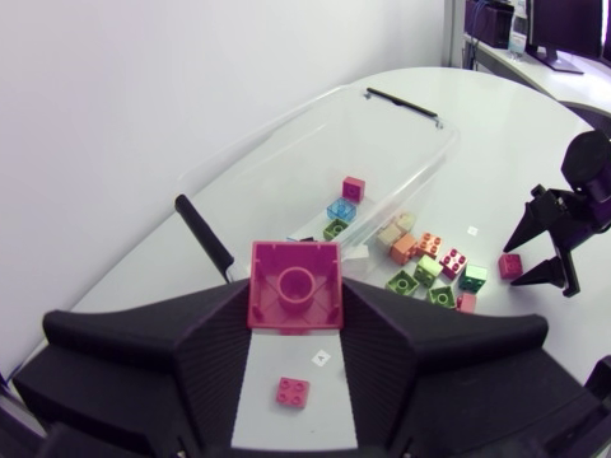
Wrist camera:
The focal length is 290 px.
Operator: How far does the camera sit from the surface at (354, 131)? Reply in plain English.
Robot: The camera is separated from the surface at (354, 131) by 409 millimetres.
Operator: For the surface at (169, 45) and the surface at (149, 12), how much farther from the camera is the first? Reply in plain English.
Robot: Along the depth axis, the surface at (169, 45) lies beyond the surface at (149, 12) by 61 millimetres.
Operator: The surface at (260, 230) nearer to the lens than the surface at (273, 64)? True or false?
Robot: true
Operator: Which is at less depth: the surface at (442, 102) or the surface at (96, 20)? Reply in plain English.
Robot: In this photo, of the surface at (442, 102) and the surface at (96, 20), the one closer to the camera is the surface at (96, 20).
